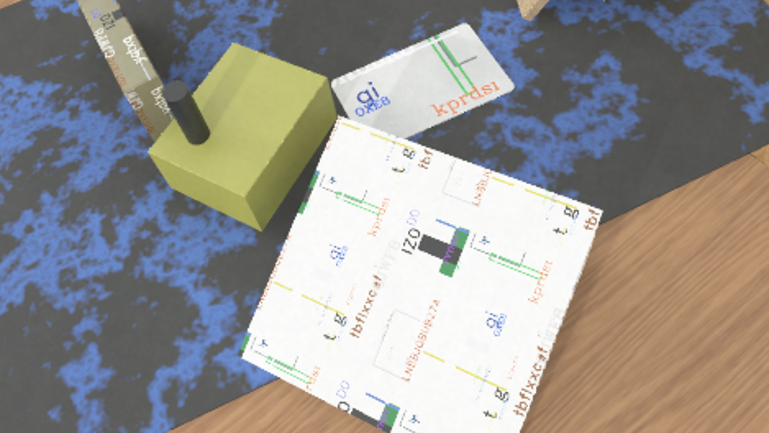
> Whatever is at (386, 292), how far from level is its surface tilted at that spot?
21 deg.
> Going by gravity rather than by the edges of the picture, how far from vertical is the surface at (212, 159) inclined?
90 deg.
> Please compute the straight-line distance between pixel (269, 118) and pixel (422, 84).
9 centimetres.
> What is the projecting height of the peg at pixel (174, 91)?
4 centimetres.
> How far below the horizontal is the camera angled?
62 deg.
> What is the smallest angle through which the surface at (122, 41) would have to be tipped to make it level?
0 deg.
